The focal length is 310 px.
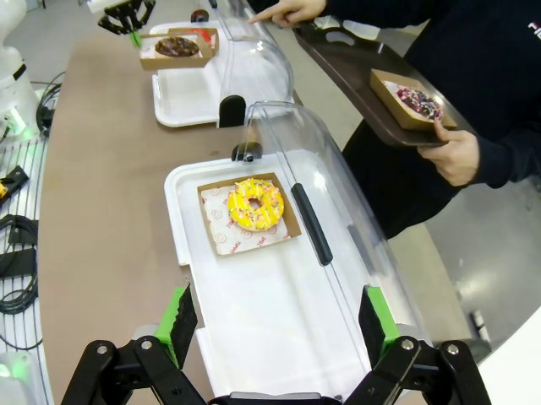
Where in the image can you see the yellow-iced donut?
[255, 203]

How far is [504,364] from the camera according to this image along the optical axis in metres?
0.461

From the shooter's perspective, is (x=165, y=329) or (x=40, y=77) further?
(x=40, y=77)

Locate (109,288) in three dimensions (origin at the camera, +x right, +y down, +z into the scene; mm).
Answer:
(-249, 124, 416)

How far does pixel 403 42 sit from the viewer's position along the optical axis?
3.187 m

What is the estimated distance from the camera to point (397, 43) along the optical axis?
122.88 inches

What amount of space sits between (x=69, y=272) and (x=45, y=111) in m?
0.588

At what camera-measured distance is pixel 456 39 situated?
1.483 feet

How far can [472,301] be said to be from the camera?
154.8 centimetres

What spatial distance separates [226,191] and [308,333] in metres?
0.272

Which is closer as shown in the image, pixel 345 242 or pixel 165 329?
pixel 165 329

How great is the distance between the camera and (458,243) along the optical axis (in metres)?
1.759

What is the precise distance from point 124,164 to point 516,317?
94.13 inches

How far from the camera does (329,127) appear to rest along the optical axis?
2.031 metres

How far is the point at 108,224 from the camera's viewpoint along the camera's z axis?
0.468m

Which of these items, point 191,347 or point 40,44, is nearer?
point 191,347

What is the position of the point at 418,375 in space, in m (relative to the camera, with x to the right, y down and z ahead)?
(0.053, 0.060, 0.090)

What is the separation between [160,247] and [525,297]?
8.069ft
